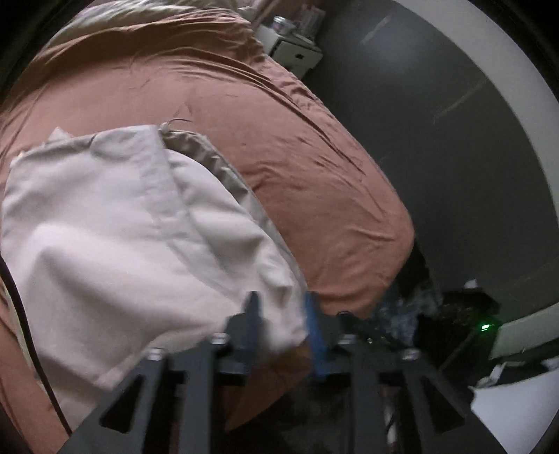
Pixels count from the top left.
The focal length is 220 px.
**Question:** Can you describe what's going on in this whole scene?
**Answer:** A wide-angle camera looks down on a bed or similar surface covered in wrinkled pinkish-brown fabric, with a pale grey garment or cloth lying on it. Blurry dark gripper parts reach in from the bottom of the view. A dark grey floor is visible to the right, with a small whitish piece of furniture near the top.

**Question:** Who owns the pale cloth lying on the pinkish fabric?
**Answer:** I can't tell from the photo who owns it.

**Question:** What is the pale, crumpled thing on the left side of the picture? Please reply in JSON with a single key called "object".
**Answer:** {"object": "light grey piece of clothing or fabric"}

**Question:** What's the distance from my viewpoint to the dark grey floor at 437,122? I need it in millimetres. Leave out the unit.
**Answer:** 852

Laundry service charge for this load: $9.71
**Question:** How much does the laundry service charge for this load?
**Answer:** The laundry service charge for this load is $9.71.

**Question:** Where along the depth axis is the point at 355,277, counting from the camera? I need it in millimetres. Leave out the unit.
**Answer:** 357

**Question:** between the point at 429,247 and the point at 130,195 which is further from camera
**Answer:** point at 429,247

